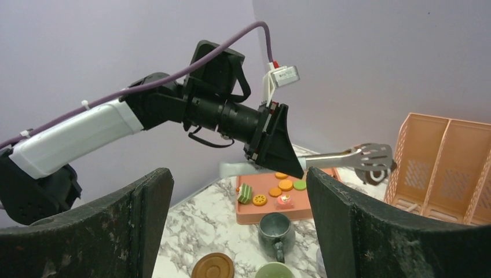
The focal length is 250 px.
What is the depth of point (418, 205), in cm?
69.3
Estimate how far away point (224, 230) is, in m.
0.751
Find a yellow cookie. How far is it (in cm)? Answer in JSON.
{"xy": [260, 200], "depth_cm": 79.2}
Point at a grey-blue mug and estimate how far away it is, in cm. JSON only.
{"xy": [277, 231], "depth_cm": 63.7}
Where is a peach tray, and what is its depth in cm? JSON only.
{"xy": [249, 212], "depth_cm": 74.4}
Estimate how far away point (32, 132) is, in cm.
35.5
